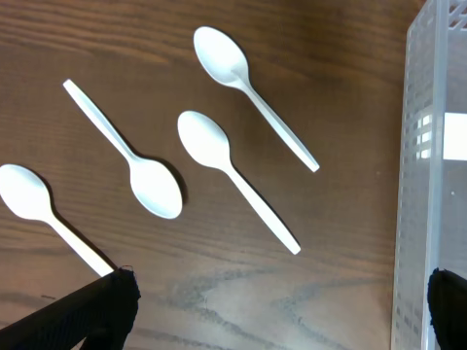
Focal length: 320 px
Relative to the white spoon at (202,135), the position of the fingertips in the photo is lower.
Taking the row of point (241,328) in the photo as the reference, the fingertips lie above it.
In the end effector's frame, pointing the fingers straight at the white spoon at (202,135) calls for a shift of 72 millimeters to the left and 24 millimeters down.
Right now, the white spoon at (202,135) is 224 millimeters from the gripper tips.
